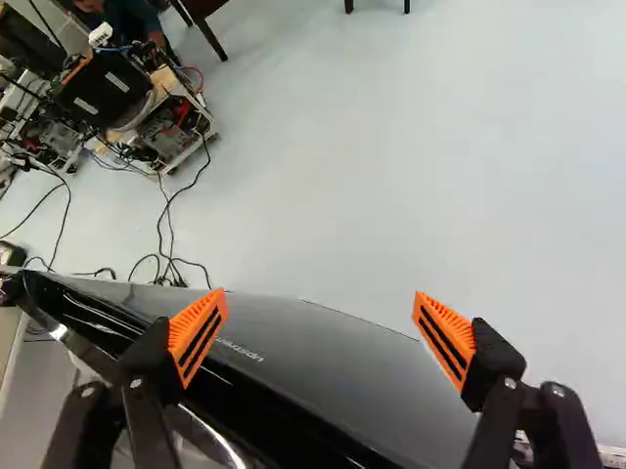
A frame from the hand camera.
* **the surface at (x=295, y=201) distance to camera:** 112 cm
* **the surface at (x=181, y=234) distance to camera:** 127 cm
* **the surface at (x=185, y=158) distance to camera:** 142 cm
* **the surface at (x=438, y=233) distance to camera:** 89 cm
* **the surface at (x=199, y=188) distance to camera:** 133 cm
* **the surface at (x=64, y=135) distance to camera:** 165 cm
